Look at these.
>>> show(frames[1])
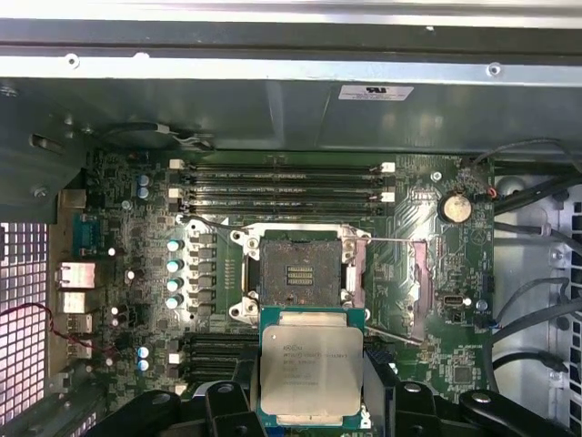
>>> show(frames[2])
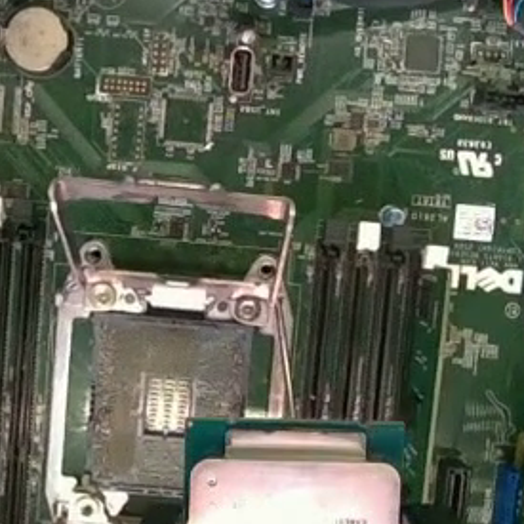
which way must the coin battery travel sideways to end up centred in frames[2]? Right
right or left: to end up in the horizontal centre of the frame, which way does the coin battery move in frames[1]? Left
